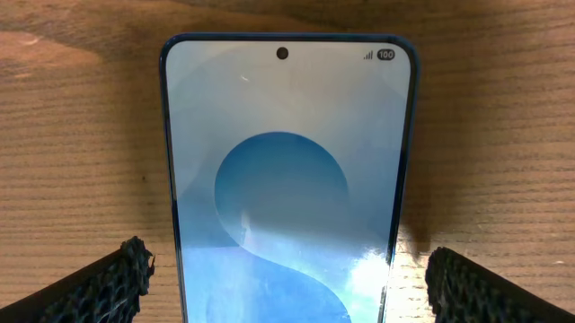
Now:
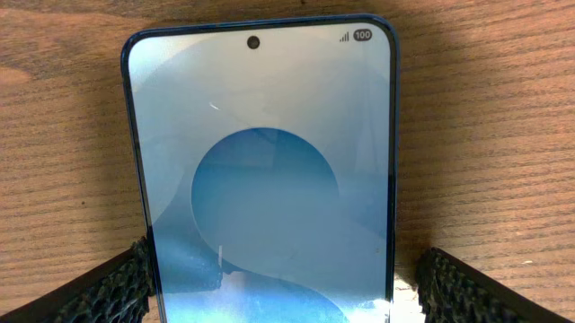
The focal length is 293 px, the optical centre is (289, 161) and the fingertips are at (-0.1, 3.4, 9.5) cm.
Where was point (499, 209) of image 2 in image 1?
[537, 210]
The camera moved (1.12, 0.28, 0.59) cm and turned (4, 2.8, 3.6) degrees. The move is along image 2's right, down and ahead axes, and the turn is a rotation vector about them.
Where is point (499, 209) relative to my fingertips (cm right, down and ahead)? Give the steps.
Match in image 1: (537, 210)
Lens distortion: small
Without the rotation = (537, 210) rotated by (-4, -2.8, -3.6) degrees = (519, 214)
Disparity in x = 519 - 499 = 20 px
Pixels from centre = 519 - 289 = 230 px
Depth = (focal length * move right - pixels from centre * move ahead) / disparity = (293 * 1.12 - 230 * 0.59) / 20 = (328.16 - 135.7) / 20 = 192.46 / 20 = 9.6 cm
Right of the camera = (x - centre x) * depth / focal length = (499 - 289) * 9.6 / 293 = 6.9 cm
Down from the camera = (y - centre y) * depth / focal length = (209 - 161) * 9.6 / 293 = 1.6 cm
From the fingertips = (right, down, depth) - fingertips = (6.9, 1.6, 9.6) - (-0.1, 3.4, 9.5) = (7.0, -1.8, 0.1) cm
Between the fingers? no
